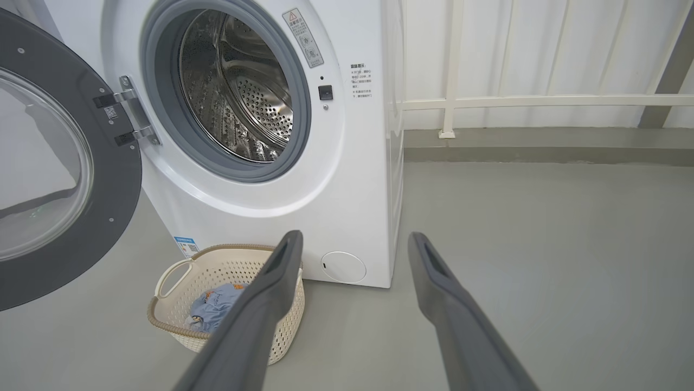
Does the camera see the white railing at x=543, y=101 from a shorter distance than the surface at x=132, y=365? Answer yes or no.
No
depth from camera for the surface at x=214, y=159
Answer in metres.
0.575m
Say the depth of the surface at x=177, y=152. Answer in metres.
0.569m
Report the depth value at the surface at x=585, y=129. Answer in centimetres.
116.3cm
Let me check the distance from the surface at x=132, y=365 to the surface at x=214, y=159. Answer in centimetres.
46.8cm
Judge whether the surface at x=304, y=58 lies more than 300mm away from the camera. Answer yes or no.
Yes
